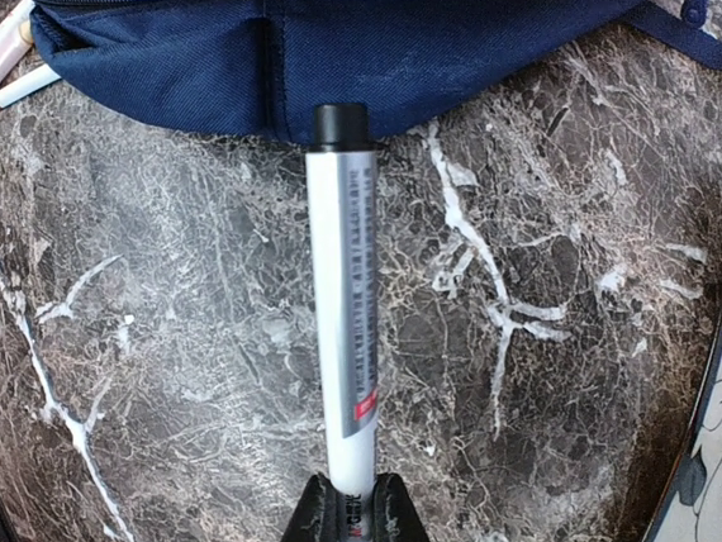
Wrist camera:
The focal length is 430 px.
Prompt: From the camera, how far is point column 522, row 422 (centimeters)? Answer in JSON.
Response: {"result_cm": 15.7}

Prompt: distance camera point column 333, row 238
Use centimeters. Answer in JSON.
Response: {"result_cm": 6.6}

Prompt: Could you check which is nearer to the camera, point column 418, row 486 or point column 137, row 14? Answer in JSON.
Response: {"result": "point column 137, row 14"}

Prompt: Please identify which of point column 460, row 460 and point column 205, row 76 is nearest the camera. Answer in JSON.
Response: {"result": "point column 205, row 76"}

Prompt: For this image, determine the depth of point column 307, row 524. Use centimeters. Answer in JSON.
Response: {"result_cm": 7.0}

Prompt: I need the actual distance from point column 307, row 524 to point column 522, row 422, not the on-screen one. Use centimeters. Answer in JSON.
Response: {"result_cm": 11.5}

